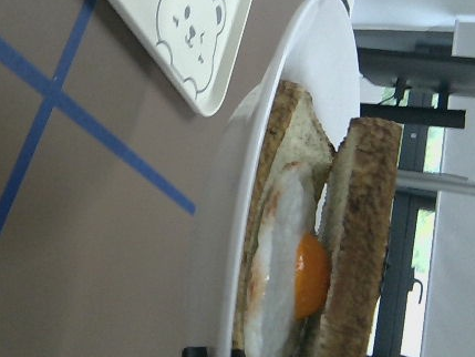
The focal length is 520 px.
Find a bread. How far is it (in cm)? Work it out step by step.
Location: (354, 227)
Opposite edges: (320, 238), (384, 251)
Span in the image = √((384 − 320)² + (251 − 238)²) = 65 px
Real span ≈ 2.0 cm
Depth = focal length × real span ÷ span in the image = 520 × 2.0 ÷ 65 = 16.0 cm
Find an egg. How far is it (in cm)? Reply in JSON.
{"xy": [270, 327], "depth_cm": 15.0}
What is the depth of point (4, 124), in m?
0.258
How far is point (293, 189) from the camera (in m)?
0.170
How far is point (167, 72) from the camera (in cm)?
40.5
